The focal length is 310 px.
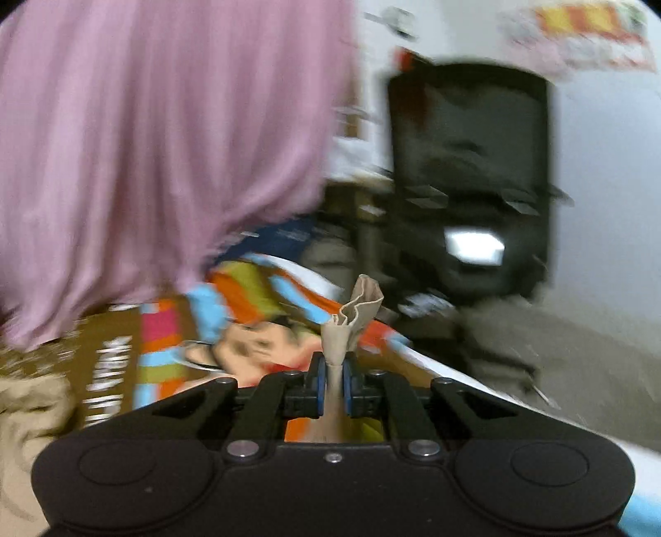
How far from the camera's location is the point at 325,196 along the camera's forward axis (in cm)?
117.6

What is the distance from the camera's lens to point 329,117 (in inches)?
46.50

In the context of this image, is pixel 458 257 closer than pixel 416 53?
Yes

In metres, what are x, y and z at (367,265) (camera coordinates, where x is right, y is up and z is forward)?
(0.115, 0.067, 1.050)

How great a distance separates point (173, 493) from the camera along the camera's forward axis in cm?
3.9

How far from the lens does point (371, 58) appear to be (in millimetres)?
1267

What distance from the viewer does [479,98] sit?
0.550 m

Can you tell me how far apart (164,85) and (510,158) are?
43.83 inches

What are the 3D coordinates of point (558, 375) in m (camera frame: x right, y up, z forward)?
(1.052, -0.424, 1.125)

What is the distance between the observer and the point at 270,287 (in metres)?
0.731

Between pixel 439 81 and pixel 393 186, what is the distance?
293 millimetres

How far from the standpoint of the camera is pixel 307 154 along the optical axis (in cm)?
121.0

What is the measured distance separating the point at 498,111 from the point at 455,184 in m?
0.209

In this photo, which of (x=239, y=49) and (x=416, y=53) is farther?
(x=416, y=53)

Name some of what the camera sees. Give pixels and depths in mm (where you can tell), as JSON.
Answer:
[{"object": "cartoon blanket", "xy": [248, 331], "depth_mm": 616}, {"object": "black chair", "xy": [471, 165], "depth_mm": 619}, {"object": "pink curtain", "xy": [165, 145], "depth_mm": 896}, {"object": "tan hoodie", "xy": [351, 318]}]

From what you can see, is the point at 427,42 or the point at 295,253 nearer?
the point at 295,253

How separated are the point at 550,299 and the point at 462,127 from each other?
4.759 ft

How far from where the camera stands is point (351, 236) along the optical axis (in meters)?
1.083
